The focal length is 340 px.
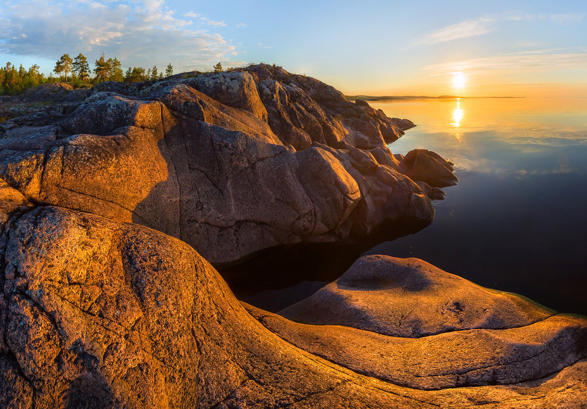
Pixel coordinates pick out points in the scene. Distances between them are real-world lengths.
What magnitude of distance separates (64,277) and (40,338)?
4.43 ft

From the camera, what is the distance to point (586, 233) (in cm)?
2450

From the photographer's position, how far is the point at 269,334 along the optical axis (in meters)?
9.62

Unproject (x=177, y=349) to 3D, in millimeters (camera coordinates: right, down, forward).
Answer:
(-2675, 3334, 7743)

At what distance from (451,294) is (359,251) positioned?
8403 millimetres

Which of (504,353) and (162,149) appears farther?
(162,149)

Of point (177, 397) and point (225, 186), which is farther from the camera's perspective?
point (225, 186)

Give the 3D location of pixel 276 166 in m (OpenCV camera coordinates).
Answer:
(-1.02, -2.17, 19.17)

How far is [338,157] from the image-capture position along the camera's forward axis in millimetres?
26022

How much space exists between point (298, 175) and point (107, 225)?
12.4 meters

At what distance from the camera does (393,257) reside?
1603 centimetres

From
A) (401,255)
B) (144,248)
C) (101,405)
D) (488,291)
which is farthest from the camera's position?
(401,255)

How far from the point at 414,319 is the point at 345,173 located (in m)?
12.2

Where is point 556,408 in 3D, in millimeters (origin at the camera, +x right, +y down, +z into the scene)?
(5863, 4562, 7835)

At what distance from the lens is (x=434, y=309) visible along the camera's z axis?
12.3 m

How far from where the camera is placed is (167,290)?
8.53m

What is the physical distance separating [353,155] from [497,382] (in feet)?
70.4

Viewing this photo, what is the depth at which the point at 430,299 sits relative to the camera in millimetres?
12874

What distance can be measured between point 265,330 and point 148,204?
8258 millimetres

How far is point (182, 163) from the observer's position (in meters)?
16.6

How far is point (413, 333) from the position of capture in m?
11.1

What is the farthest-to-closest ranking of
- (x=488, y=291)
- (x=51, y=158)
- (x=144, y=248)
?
(x=488, y=291), (x=51, y=158), (x=144, y=248)
